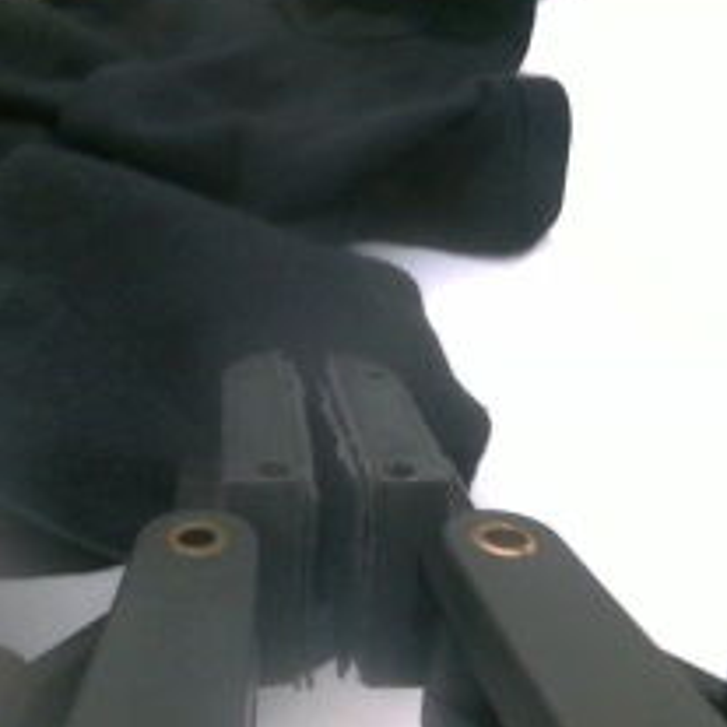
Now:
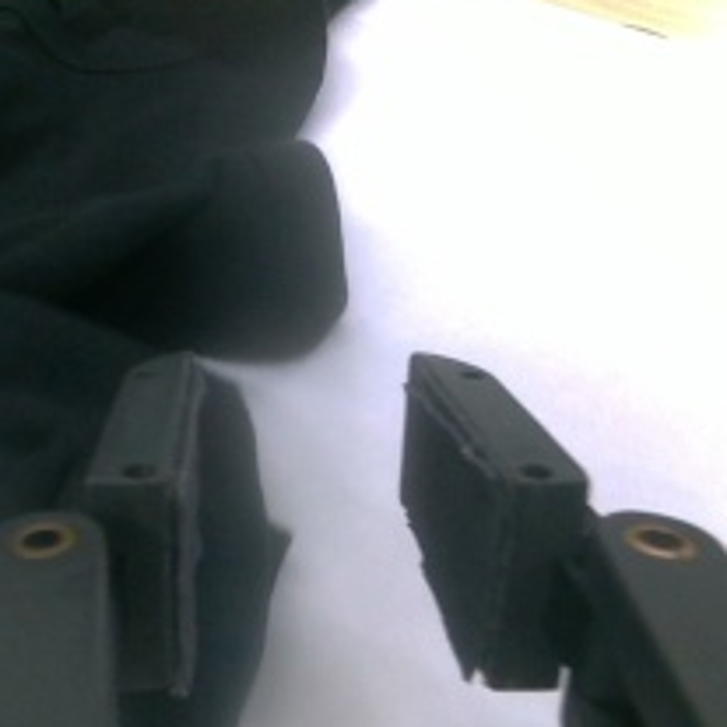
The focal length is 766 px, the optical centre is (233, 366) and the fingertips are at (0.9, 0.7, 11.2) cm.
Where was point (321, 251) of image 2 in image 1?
[553, 161]
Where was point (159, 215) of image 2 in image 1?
[427, 125]
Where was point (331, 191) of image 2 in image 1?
[567, 115]
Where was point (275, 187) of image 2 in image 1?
[528, 104]
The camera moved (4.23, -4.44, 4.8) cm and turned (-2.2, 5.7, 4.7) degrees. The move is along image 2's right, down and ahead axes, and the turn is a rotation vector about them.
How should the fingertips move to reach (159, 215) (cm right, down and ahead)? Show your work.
In image 1: (427, 125)
Lens distortion: small
Without the rotation = (427, 125) rotated by (2.2, -5.7, -4.7) degrees = (328, 85)
Shift in x = 328 - 159 = 169 px
Pixels from centre = 328 - 233 = 95 px
Depth = (focal length * move right - pixels from centre * move ahead) / shift = (766 * 4.23 - 95 * 4.8) / 169 = (3240.18 - 456) / 169 = 2784.18 / 169 = 16.5 cm
Right of the camera = (x - centre x) * depth / focal length = (159 - 233) * 16.5 / 766 = -1.6 cm
Down from the camera = (y - centre y) * depth / focal length = (215 - 366) * 16.5 / 766 = -3.3 cm
From the fingertips = (right, down, depth) - fingertips = (-1.6, -3.3, 16.5) - (0.9, 0.7, 11.2) = (-2.5, -4.0, 5.3) cm
Between the fingers? no
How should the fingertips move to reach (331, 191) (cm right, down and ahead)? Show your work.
In image 1: (567, 115)
Lens distortion: small
Without the rotation = (567, 115) rotated by (2.2, -5.7, -4.7) degrees = (462, 69)
Shift in x = 462 - 331 = 131 px
Pixels from centre = 462 - 233 = 229 px
Depth = (focal length * move right - pixels from centre * move ahead) / shift = (766 * 4.23 - 229 * 4.8) / 131 = (3240.18 - 1099.2) / 131 = 2140.98 / 131 = 16.3 cm
Right of the camera = (x - centre x) * depth / focal length = (331 - 233) * 16.3 / 766 = 2.1 cm
Down from the camera = (y - centre y) * depth / focal length = (191 - 366) * 16.3 / 766 = -3.7 cm
From the fingertips = (right, down, depth) - fingertips = (2.1, -3.7, 16.3) - (0.9, 0.7, 11.2) = (1.2, -4.4, 5.1) cm
Between the fingers? no
